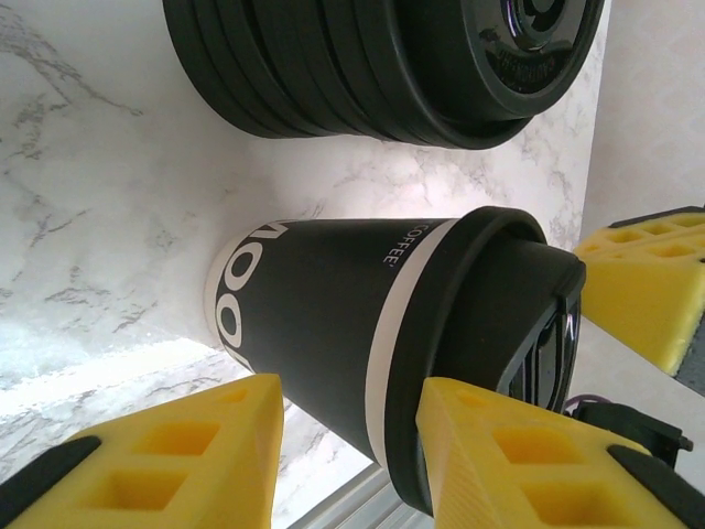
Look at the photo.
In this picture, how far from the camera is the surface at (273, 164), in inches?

7.4 in

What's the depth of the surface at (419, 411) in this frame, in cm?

9.2 cm

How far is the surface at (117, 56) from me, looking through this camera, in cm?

13.6 cm

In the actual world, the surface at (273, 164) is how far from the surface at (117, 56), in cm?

7.0 cm

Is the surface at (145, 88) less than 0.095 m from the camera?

No

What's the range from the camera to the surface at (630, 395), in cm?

65.3 cm

